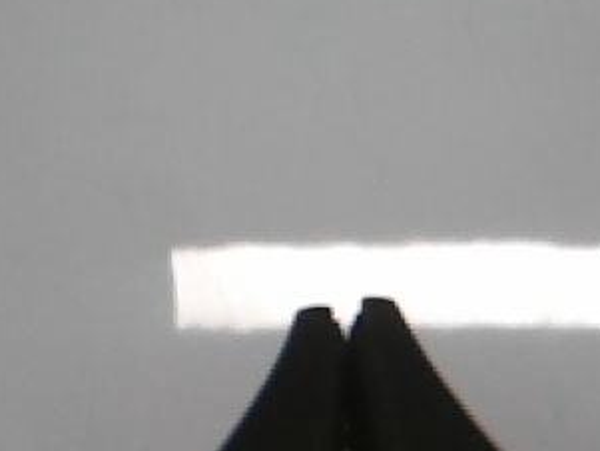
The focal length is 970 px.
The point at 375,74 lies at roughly 28.7 centimetres from the camera.
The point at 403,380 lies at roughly 9.5 centimetres from the camera.
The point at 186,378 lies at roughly 27.8 centimetres from the camera.
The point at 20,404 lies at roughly 28.4 centimetres from the camera.
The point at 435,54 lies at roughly 28.5 centimetres from the camera.
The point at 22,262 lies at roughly 29.5 centimetres from the camera.
